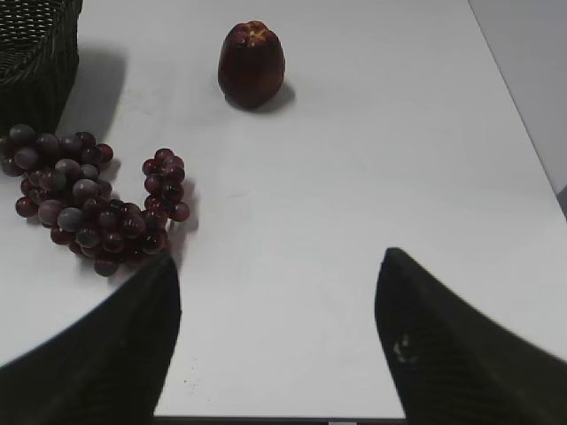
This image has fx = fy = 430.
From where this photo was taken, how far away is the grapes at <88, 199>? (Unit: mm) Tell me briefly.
Looks like 365 mm.

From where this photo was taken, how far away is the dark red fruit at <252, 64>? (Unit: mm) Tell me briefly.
Looks like 470 mm.

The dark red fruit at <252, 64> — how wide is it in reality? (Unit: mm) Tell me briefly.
Roughly 74 mm.

